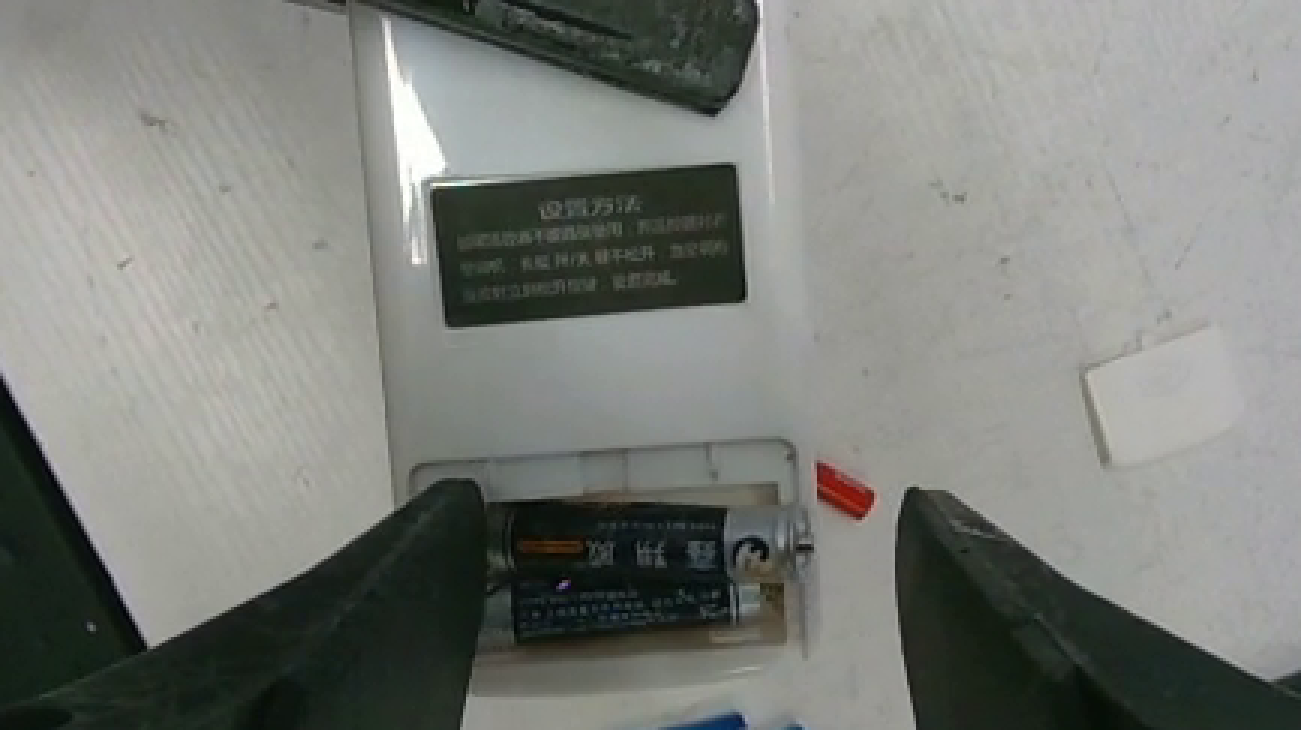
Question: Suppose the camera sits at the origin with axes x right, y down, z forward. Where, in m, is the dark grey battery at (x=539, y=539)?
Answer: (-0.021, 0.022, 0.148)

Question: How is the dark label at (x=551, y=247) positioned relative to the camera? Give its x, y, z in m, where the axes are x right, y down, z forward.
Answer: (-0.019, -0.014, 0.141)

